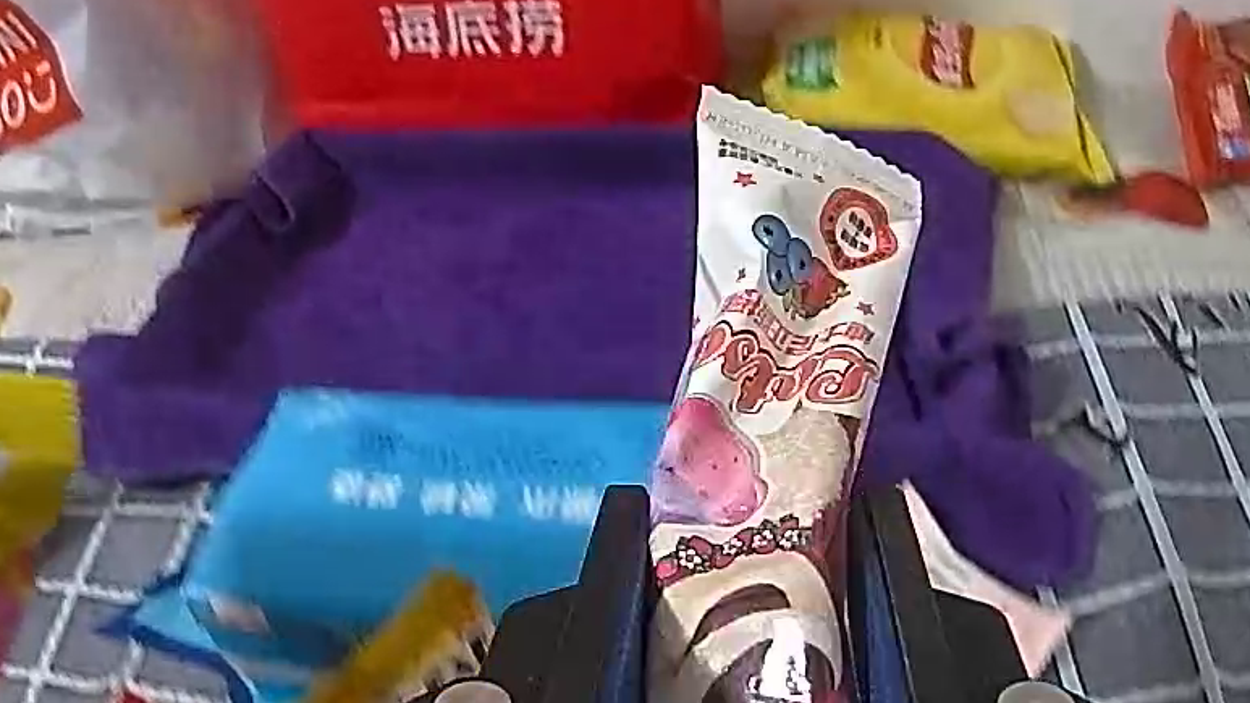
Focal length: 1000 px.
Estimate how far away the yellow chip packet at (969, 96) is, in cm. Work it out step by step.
Real size ~ 16.4 cm
Endpoints: (765, 75), (1082, 108)
Size in pixels = sqrt((1082 - 765)**2 + (108 - 75)**2) = 319 px
Depth = focal length * real size / size in pixels = 1000 * 16.4 / 319 = 51.4 cm
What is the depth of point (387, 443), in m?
0.275
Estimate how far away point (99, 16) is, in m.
0.410
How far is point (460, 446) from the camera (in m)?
0.274
